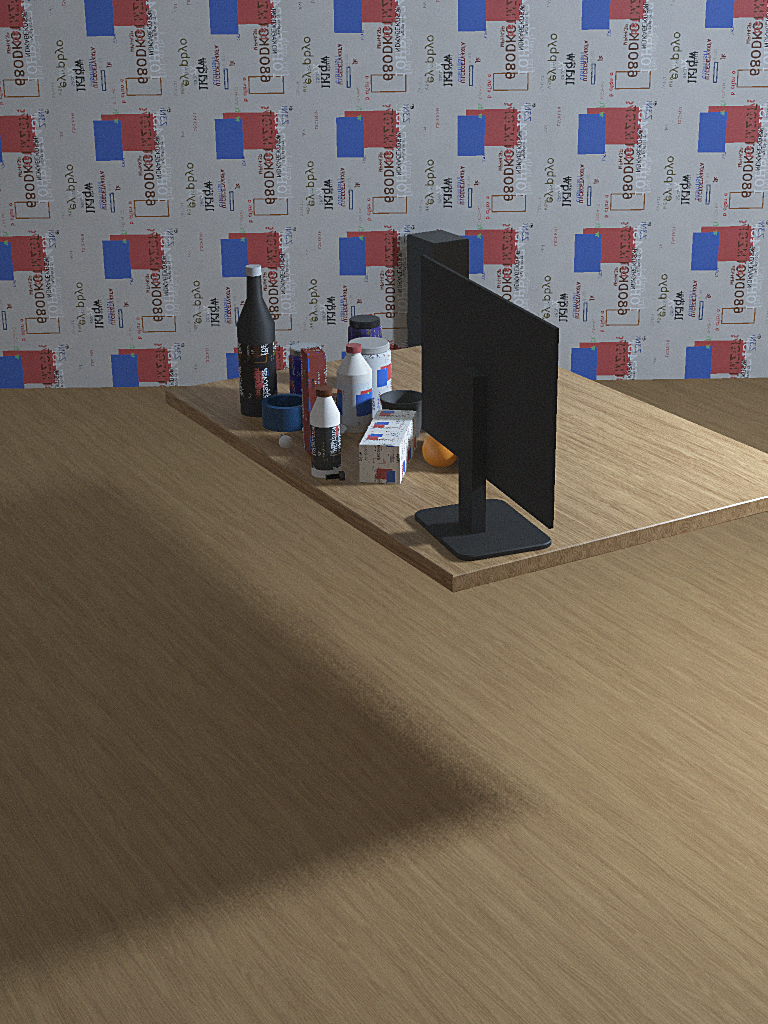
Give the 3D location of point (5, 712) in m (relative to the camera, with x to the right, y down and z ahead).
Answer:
(-0.810, 0.429, 3.570)

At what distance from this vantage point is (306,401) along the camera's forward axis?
311.6cm

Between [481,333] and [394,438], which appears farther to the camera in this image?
[394,438]

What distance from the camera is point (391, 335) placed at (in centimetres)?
565.9

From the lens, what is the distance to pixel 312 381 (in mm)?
3087

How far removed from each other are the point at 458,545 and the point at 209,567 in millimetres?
1668

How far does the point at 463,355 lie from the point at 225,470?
2.280m

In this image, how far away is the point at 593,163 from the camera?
5450mm

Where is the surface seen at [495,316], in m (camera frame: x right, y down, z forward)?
(0.174, -0.305, 2.601)

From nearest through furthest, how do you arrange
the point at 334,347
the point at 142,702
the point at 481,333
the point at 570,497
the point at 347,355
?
the point at 481,333 → the point at 570,497 → the point at 347,355 → the point at 142,702 → the point at 334,347

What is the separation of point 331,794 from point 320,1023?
679mm

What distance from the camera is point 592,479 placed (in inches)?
118.54

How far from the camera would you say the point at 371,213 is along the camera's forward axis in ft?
18.055

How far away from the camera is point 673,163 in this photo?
214.70 inches

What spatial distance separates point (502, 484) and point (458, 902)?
2.515ft

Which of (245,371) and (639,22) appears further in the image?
(639,22)

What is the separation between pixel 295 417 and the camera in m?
3.267
